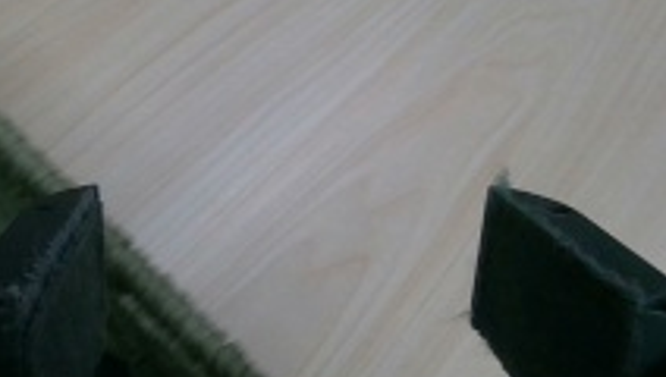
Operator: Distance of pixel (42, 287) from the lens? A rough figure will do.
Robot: I'd say 7 centimeters.
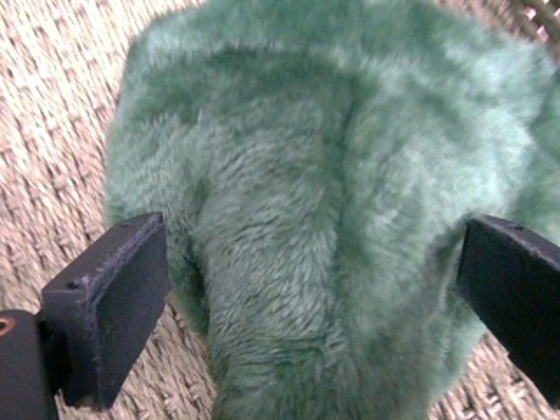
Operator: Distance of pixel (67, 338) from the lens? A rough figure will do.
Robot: I'd say 6 centimeters.
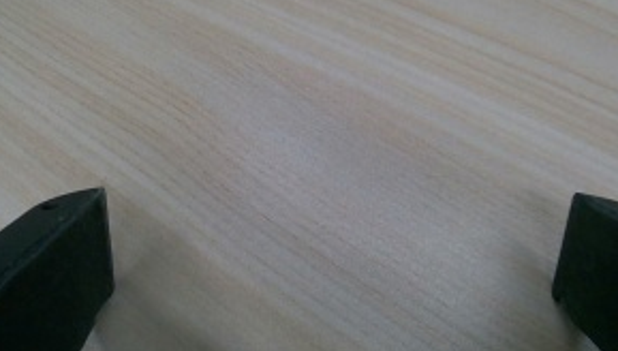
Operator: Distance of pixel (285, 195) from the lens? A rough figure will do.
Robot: I'd say 11 centimeters.
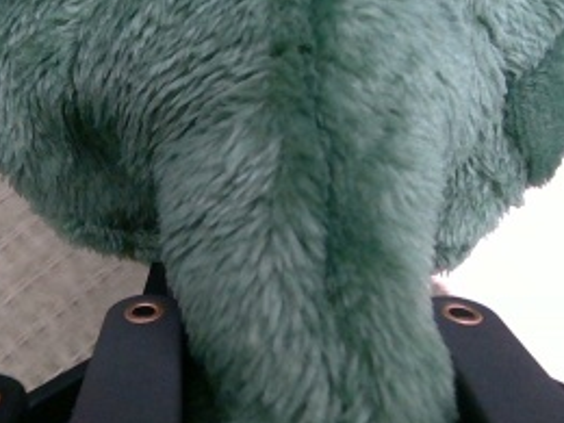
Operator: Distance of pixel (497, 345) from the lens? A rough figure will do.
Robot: I'd say 7 centimeters.
